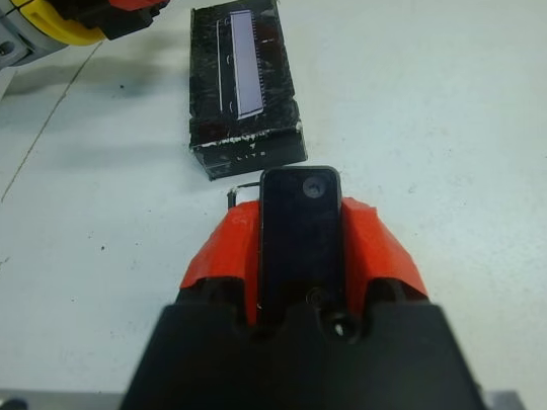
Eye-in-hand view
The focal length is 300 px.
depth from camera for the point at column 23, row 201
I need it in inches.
7.3 inches
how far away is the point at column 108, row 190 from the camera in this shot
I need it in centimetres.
18.0 centimetres
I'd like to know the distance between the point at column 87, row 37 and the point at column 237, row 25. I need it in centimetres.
8.3 centimetres
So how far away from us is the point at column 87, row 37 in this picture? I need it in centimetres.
18.5 centimetres
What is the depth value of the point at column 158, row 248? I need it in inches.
6.2 inches
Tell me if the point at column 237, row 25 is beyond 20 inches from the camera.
no
